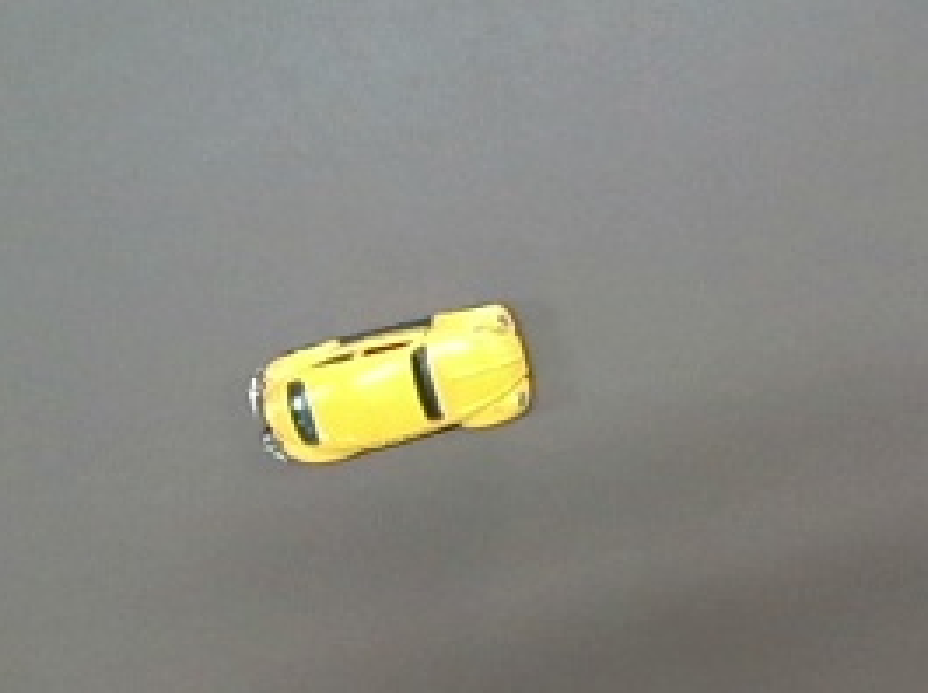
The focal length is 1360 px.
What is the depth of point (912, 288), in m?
0.550
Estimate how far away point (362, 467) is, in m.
0.561
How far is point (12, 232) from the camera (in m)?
0.539
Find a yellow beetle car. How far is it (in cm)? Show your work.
Position in the image: (404, 383)
Endpoints: (256, 416), (526, 356)
Span in pixels = sqrt((526 - 256)^2 + (416 - 356)^2) = 277 px
True span ≈ 11.0 cm
Distance = focal length * true span / span in pixels = 1360 * 11.0 / 277 = 54.0 cm
